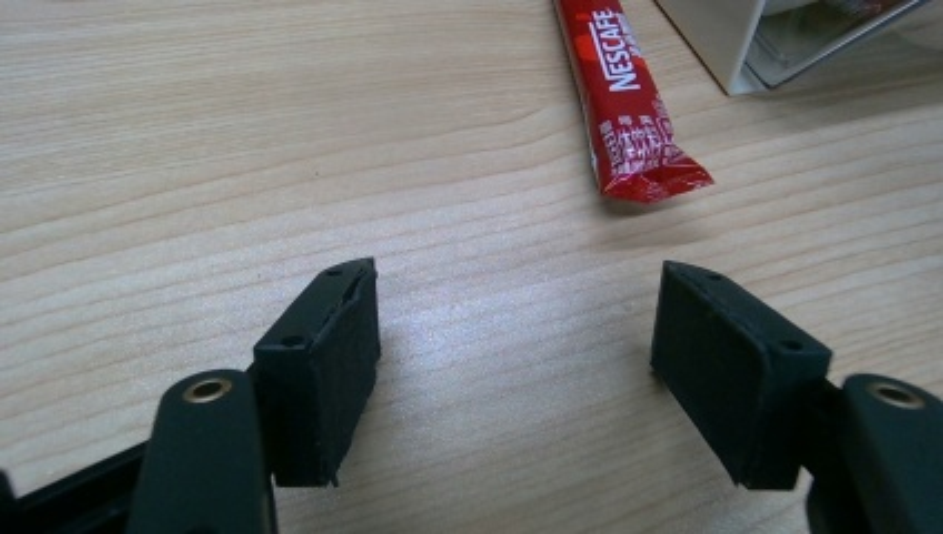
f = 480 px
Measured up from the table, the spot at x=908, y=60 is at 0.0 cm.
